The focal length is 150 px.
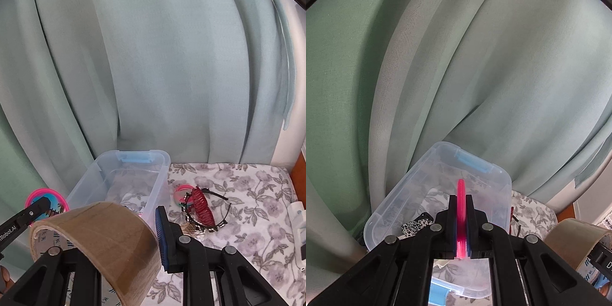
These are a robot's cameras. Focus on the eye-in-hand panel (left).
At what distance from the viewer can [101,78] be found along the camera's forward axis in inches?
13.54

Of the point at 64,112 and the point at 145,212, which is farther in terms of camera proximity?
the point at 64,112

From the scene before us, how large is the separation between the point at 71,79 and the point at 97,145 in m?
0.22

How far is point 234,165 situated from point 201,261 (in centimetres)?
45.5

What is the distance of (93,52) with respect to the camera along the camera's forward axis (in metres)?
0.29

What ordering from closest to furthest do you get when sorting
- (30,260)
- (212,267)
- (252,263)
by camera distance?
(212,267) < (252,263) < (30,260)

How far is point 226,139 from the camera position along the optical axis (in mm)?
387

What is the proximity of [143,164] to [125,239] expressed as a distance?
30.3cm

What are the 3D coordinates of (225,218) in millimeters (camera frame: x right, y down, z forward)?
(188, 160, 328)

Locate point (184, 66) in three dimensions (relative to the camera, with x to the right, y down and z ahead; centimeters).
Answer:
(7.3, -19.1, 28.9)

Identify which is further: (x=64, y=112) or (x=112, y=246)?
(x=64, y=112)

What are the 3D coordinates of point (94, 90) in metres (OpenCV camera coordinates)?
(-0.150, -0.169, 0.356)

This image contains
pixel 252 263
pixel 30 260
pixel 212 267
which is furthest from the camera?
pixel 30 260

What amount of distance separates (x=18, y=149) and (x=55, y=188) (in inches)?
5.92

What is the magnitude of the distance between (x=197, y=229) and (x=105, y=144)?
35.9cm

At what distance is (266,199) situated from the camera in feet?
1.07

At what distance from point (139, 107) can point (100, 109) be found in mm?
111

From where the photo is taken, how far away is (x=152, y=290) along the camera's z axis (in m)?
0.23

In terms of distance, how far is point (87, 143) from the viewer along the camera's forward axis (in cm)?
45.7

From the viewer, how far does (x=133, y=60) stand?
0.938ft

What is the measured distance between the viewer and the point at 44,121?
29.4cm

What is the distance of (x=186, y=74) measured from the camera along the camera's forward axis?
0.990 feet
